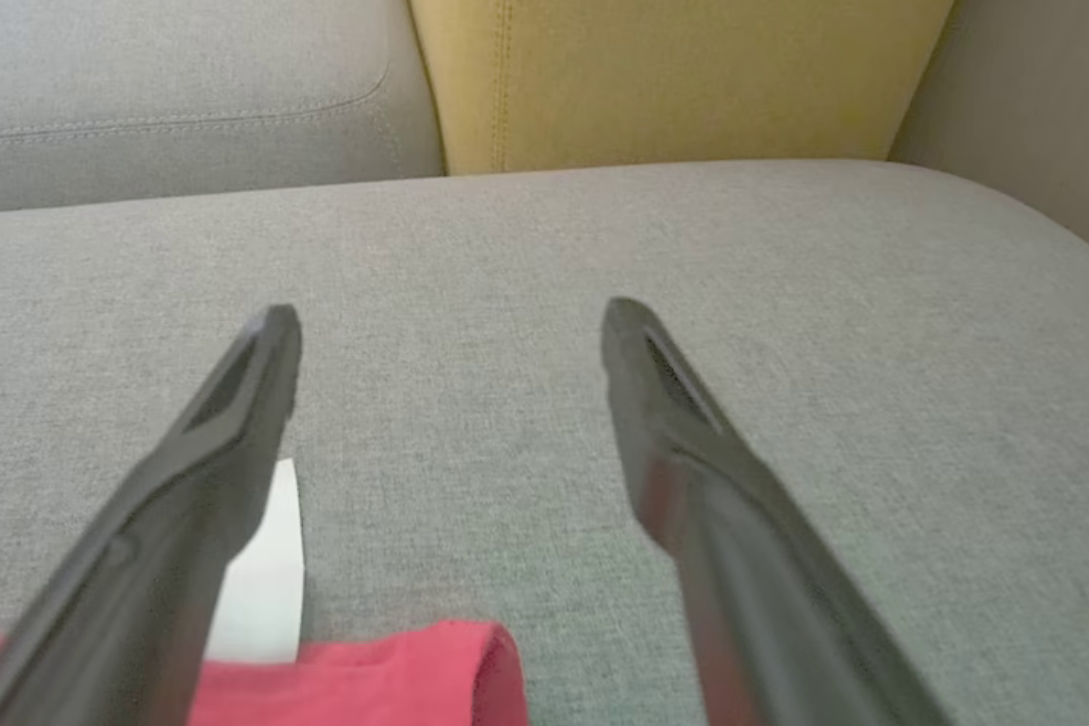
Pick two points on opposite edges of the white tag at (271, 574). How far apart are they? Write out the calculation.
Real size ~ 4.9 cm
Edge pixels: (248, 662), (297, 479)
Apparent size = sqrt((297 - 248)**2 + (662 - 479)**2) = 189 px
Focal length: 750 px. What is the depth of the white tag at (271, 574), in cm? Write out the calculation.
Distance from the camera = focal length * real size / apparent size = 750 * 4.9 / 189 = 19.4 cm
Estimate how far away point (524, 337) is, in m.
0.268
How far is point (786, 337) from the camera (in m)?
0.271
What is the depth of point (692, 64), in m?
0.441
